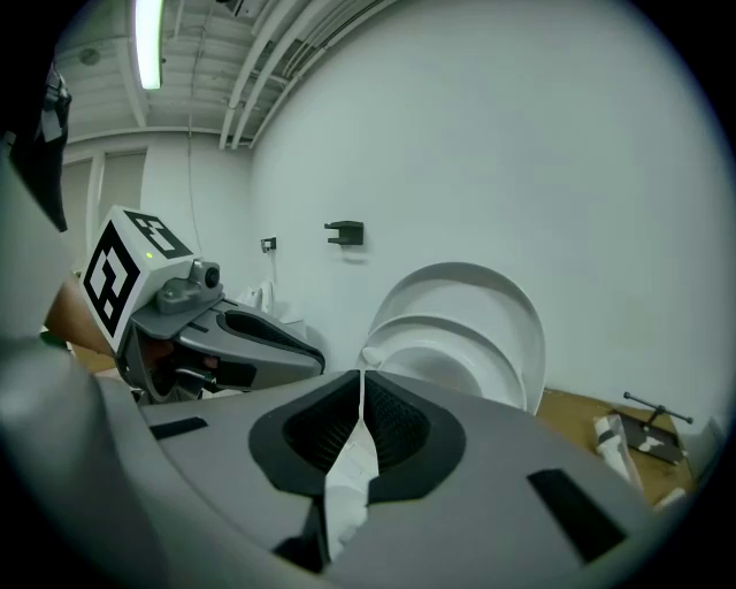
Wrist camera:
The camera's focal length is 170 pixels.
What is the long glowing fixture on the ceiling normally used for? It is used to light the room.
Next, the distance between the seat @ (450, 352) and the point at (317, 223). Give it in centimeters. 99.4
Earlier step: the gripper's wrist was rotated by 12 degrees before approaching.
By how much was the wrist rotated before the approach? 12 degrees
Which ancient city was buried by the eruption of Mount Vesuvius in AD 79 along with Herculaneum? Pompeii
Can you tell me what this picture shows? A fisheye view from a grey gripper with black pads shows a white room with rounded white objects by the wall, a second gripper carrying a marker cube on the left, and a few items on a brown surface on the right.
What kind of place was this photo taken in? It was taken indoors, in a room with plain white walls and exposed ceiling pipes.
